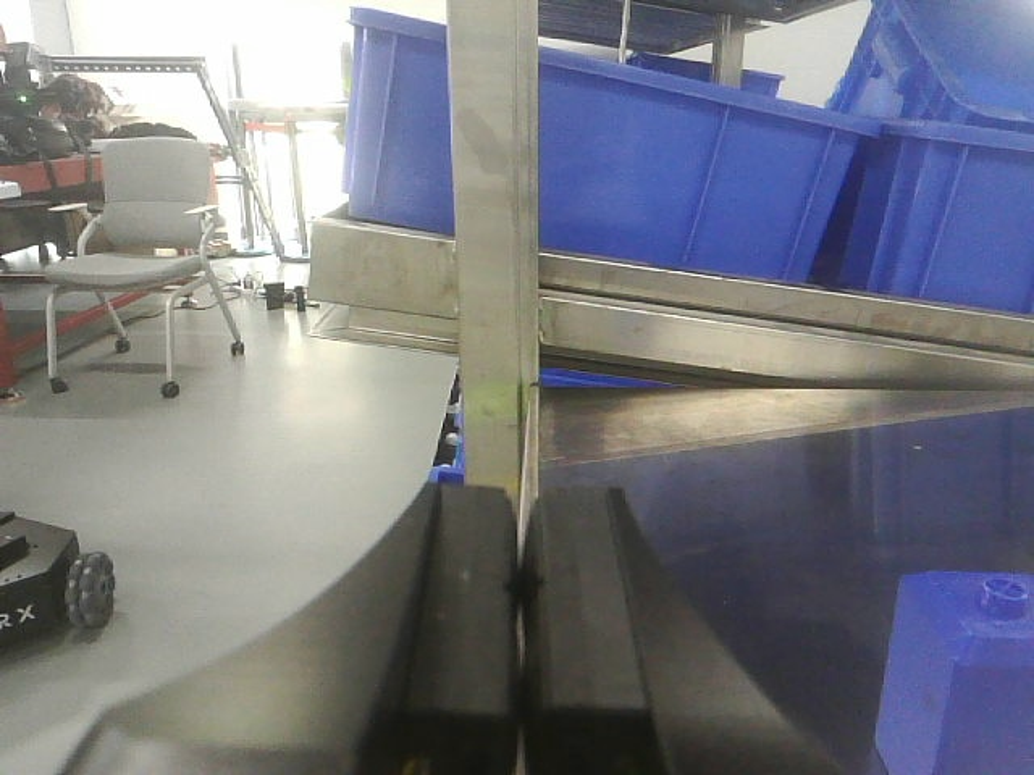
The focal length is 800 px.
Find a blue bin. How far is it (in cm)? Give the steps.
Pixel: (942, 230)
Opposite edges: (935, 299), (959, 124)
Size in the image = √((959 − 935)² + (299 − 124)²) = 177 px
Physical size ≈ 14.3 cm
Depth = focal length × physical size / size in the image = 800 × 14.3 / 177 = 64.6 cm
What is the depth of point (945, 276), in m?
0.678
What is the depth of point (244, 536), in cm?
163.1
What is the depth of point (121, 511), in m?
1.737
